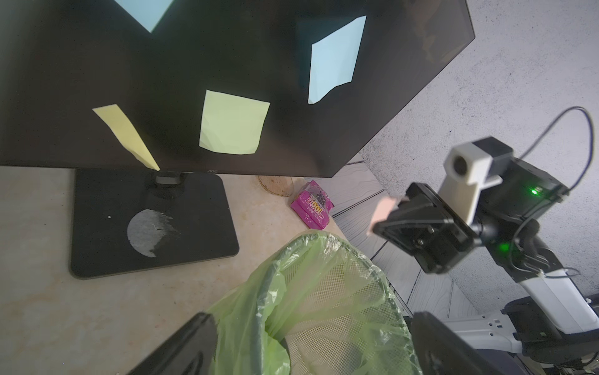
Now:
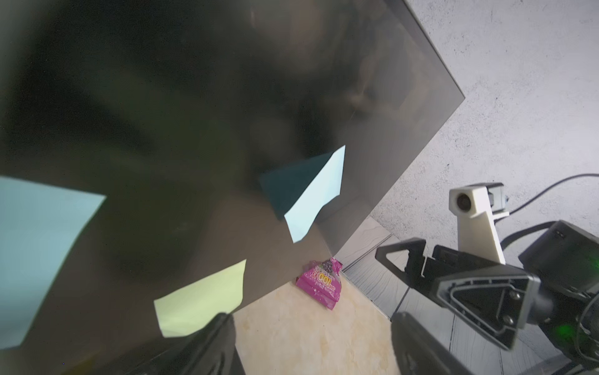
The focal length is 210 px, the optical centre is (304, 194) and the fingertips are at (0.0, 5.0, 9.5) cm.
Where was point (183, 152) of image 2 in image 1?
out of view
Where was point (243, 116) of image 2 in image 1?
out of view
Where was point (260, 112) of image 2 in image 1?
out of view
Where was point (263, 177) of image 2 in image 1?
[300, 22]
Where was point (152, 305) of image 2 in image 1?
[204, 94]
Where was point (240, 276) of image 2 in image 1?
[262, 120]
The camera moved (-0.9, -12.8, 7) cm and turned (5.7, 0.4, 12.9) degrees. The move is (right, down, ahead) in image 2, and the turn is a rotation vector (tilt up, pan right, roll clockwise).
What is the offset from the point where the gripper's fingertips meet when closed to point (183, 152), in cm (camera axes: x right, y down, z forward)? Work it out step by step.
Match in image 1: out of view, so can't triangulate
Depth by eye ~ 9.2 cm
Right of the camera = (x - centre x) * depth / focal length = (183 - 304) * 9.2 / 210 = -5.3 cm
Down from the camera = (y - centre y) * depth / focal length = (152 - 194) * 9.2 / 210 = -1.8 cm
Offset = (right, down, depth) - fingertips = (-5.3, -1.8, 9.2) - (0.0, 5.0, 9.5) = (-5.3, -6.8, -0.3) cm
Between the fingers? no
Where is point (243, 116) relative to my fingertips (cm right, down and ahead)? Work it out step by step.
Match in image 1: out of view, so can't triangulate
Depth by eye ~ 9.9 cm
Right of the camera ~ -2.8 cm
Down from the camera ~ -3.5 cm
Offset = (right, down, depth) - fingertips = (-2.8, -3.5, 9.9) - (0.0, 5.0, 9.5) = (-2.8, -8.5, 0.4) cm
Between the fingers? no
